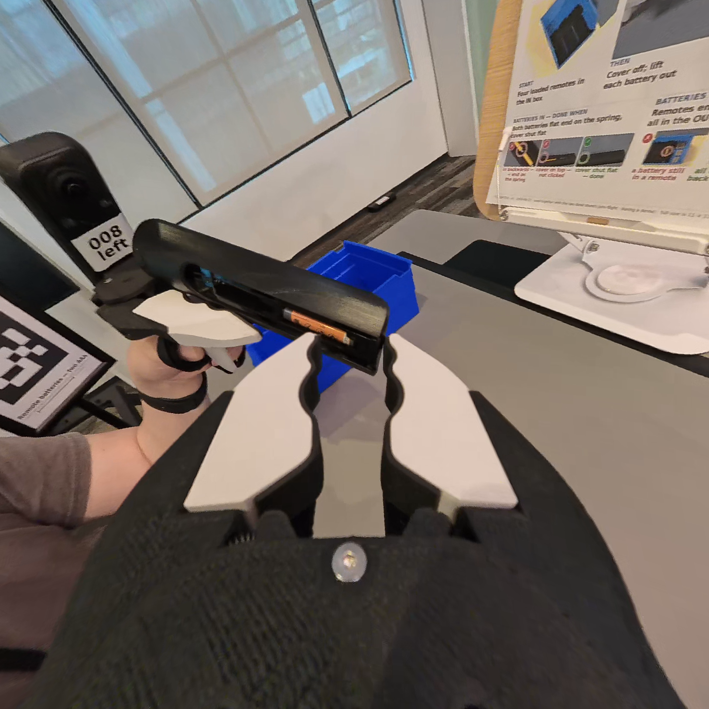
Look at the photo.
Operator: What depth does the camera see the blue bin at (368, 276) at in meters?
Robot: 0.611 m
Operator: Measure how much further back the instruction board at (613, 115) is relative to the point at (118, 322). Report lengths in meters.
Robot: 0.072 m
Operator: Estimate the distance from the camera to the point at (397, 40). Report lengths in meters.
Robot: 2.562 m
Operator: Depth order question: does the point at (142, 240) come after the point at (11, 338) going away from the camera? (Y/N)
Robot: N
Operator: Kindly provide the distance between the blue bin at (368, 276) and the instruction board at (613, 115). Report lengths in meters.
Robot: 0.405 m
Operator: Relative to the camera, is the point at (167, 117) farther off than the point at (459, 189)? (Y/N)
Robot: N
